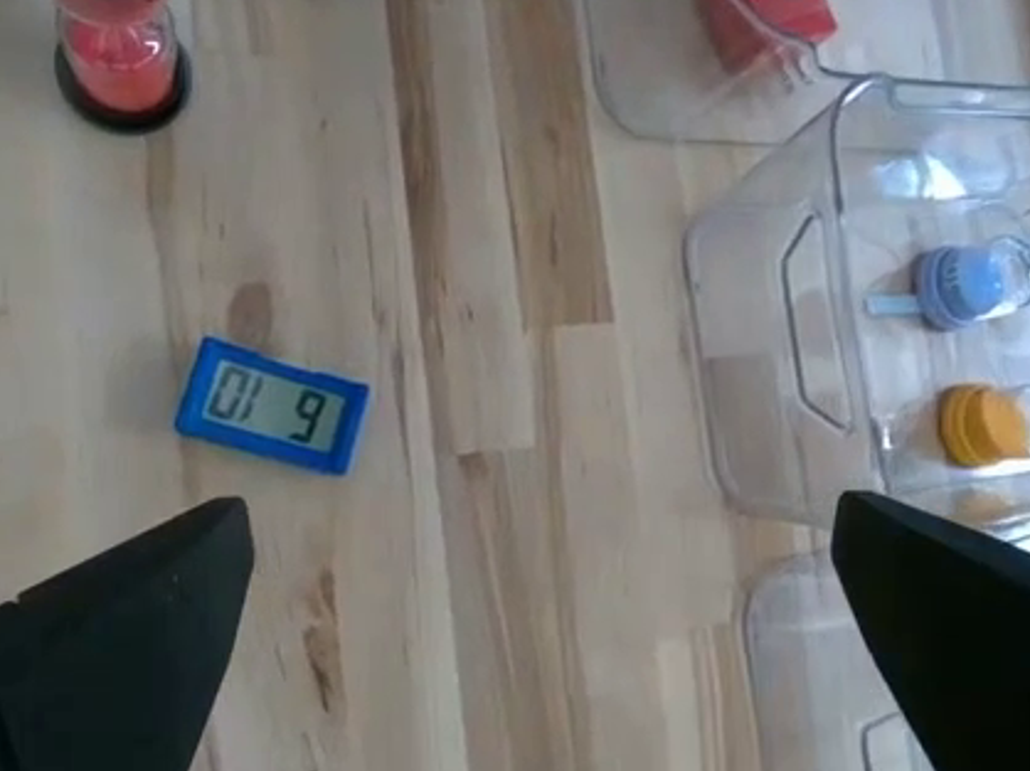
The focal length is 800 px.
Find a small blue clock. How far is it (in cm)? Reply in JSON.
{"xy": [274, 410], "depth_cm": 28.9}
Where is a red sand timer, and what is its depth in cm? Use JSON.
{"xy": [119, 65], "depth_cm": 26.8}
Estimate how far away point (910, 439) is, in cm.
39.7
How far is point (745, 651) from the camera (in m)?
0.35
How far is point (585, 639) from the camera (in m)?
0.33
